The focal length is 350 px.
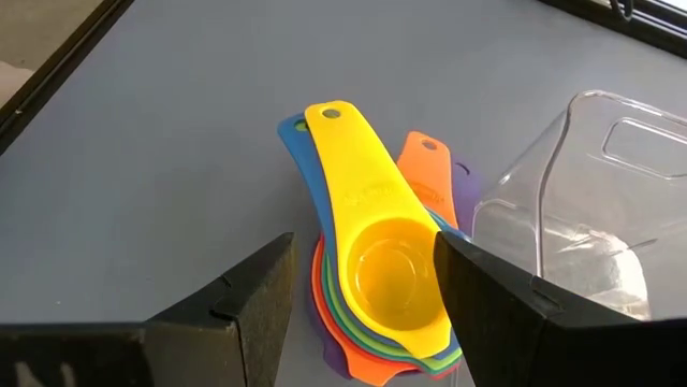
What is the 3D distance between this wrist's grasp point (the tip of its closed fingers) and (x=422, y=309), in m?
0.026

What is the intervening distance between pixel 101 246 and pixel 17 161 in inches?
2.53

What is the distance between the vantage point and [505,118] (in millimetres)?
276

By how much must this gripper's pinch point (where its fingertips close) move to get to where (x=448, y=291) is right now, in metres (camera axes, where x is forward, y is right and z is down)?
(-0.011, 0.019, 0.009)

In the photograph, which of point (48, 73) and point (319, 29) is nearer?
point (48, 73)

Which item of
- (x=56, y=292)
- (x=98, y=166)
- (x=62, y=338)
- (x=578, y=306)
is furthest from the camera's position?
(x=98, y=166)

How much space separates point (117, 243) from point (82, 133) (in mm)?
69

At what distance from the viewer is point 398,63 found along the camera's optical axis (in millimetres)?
273

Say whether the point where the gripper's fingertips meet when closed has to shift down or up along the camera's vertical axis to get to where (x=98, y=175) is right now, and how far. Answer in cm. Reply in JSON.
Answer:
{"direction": "up", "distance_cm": 2.9}

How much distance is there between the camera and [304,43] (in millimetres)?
259

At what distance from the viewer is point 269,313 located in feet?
0.250

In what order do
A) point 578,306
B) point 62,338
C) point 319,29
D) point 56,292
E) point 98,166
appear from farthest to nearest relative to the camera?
1. point 319,29
2. point 98,166
3. point 56,292
4. point 578,306
5. point 62,338

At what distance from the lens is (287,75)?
9.57 inches

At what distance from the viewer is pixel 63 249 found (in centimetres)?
16.7

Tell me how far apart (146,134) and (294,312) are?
5.18 inches

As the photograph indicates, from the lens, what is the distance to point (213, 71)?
0.230 metres

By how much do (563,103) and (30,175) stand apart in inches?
14.92

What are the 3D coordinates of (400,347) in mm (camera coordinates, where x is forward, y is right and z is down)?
(115, 20, 50)

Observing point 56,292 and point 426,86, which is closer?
point 56,292

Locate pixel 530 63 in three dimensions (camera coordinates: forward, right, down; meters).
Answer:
(0.313, 0.171, -0.118)

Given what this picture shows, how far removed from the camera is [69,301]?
15.9 cm

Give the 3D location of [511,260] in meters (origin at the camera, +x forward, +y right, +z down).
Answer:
(0.223, 0.109, 0.042)

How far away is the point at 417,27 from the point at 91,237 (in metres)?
0.279

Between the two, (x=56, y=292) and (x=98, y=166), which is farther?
(x=98, y=166)

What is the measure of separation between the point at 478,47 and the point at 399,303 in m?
0.269

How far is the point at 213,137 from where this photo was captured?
21.1cm

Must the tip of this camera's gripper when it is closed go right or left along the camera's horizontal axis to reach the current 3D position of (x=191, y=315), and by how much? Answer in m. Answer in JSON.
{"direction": "left", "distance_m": 0.036}
